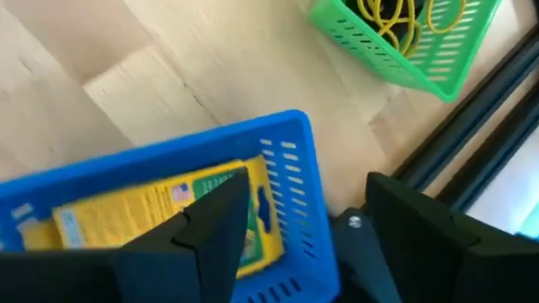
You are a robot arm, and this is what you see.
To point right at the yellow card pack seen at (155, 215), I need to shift 80 mm left and 42 mm down.
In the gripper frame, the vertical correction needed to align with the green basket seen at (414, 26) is 54 mm up.
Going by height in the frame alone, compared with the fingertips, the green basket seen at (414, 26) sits higher.
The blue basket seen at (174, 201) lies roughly 93 mm from the fingertips.
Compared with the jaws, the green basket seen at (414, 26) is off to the right.
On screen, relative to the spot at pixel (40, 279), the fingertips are higher.
